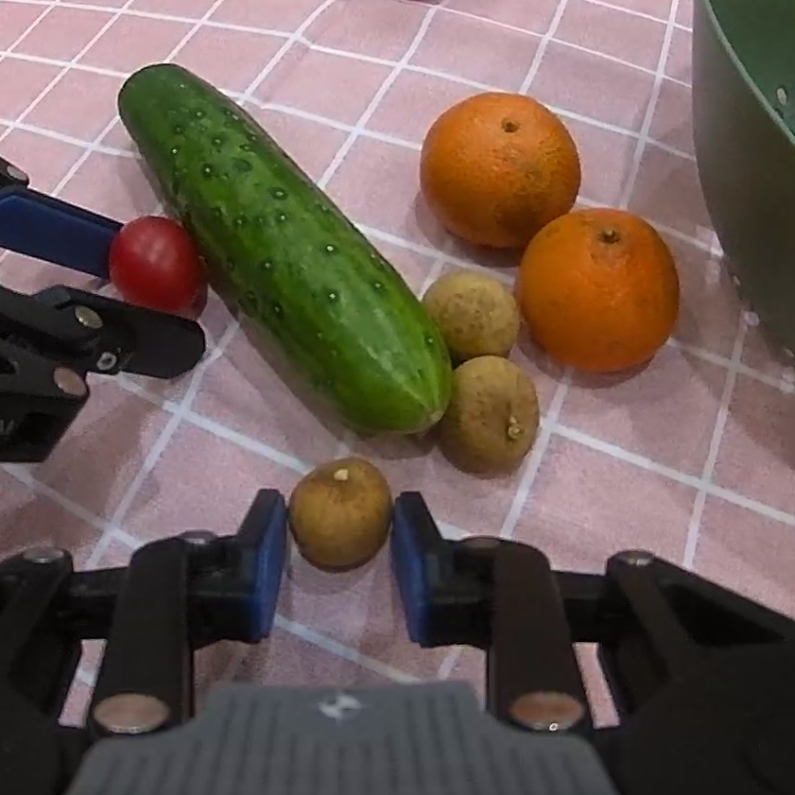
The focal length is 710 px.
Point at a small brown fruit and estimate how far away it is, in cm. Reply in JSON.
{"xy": [340, 513], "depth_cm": 15.1}
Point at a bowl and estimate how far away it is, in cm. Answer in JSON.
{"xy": [769, 17], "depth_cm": 20.4}
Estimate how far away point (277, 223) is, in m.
0.176
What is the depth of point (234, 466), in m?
0.186
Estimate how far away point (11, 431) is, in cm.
12.5
